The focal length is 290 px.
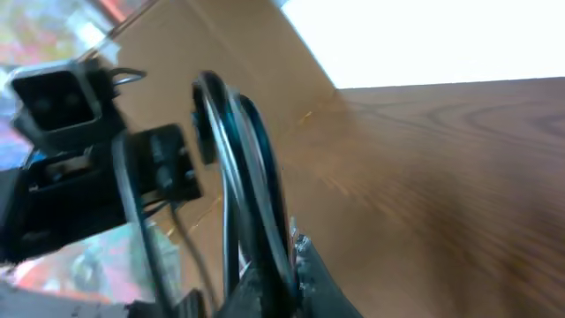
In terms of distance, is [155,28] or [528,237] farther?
[155,28]

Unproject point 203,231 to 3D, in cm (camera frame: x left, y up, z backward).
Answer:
(24.7, -24.1, -92.6)

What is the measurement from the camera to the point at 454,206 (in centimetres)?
41.1

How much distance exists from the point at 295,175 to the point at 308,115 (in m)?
0.349

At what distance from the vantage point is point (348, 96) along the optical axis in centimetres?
97.1

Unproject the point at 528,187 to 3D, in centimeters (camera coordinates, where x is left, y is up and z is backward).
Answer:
(-31.8, -3.9, -36.2)

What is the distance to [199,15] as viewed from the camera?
891 mm

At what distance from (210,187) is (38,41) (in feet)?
2.109

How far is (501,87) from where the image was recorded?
0.521 m

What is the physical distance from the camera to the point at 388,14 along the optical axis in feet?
2.090

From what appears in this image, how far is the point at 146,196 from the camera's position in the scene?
238mm

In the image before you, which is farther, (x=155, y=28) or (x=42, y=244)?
(x=155, y=28)

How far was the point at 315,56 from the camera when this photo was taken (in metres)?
1.040

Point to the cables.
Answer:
[234,159]

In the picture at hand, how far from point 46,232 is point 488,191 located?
0.492 meters

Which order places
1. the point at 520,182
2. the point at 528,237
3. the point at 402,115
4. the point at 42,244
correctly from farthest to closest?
the point at 402,115 > the point at 520,182 > the point at 528,237 > the point at 42,244

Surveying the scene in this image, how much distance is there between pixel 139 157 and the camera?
0.740 feet

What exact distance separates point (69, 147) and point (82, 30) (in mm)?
794
